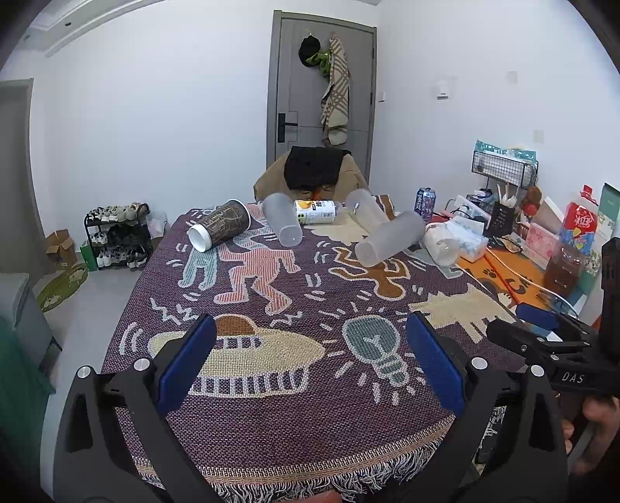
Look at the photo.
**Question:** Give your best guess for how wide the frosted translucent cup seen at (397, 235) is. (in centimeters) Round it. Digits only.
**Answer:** 7

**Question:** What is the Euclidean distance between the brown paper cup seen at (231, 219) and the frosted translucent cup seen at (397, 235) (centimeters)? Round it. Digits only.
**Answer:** 37

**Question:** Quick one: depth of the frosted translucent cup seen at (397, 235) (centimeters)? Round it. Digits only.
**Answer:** 48

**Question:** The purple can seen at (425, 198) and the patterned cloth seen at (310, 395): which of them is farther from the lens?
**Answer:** purple can

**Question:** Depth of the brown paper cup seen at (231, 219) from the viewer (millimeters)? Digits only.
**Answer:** 518

